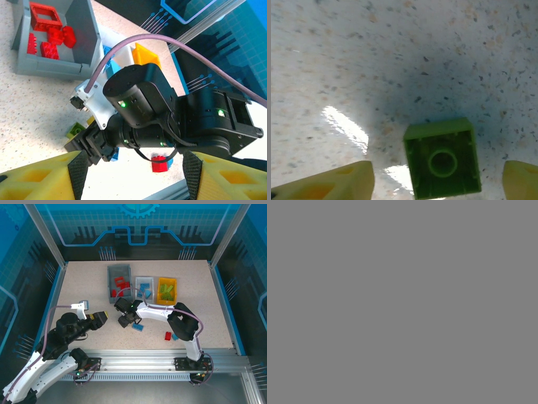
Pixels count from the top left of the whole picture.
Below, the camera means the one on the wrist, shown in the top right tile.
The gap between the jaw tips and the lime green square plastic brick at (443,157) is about 0.3 in.
